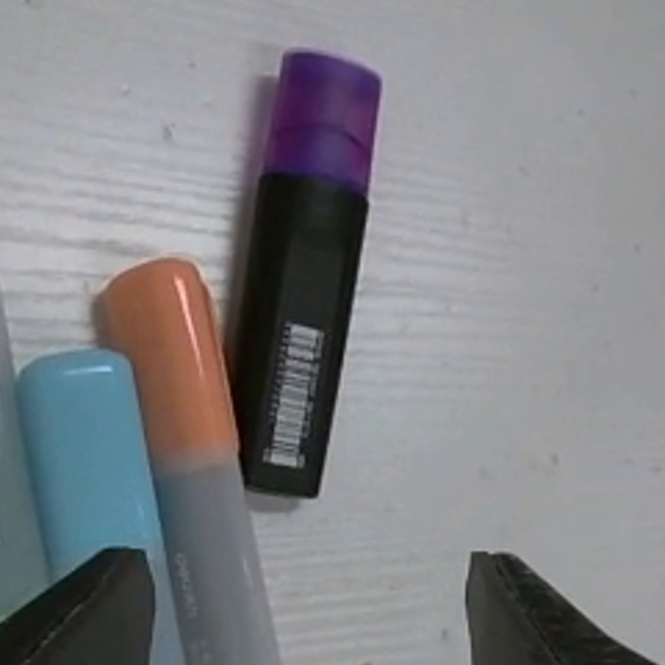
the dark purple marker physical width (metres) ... 0.024
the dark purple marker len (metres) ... 0.104
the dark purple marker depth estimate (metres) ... 0.250
